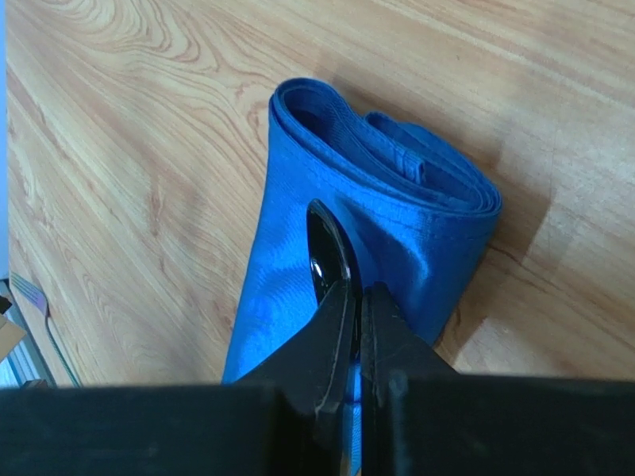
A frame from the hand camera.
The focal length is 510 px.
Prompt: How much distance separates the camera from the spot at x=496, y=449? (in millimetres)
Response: ~31 millimetres

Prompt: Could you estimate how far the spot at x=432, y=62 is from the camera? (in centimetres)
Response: ~15.0 centimetres

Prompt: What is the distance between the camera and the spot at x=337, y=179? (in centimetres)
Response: ~13.8 centimetres

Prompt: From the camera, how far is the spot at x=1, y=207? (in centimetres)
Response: ~63.1 centimetres

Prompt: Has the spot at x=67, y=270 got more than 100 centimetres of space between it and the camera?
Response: nope

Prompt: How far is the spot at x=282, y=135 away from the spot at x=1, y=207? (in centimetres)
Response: ~60.4 centimetres

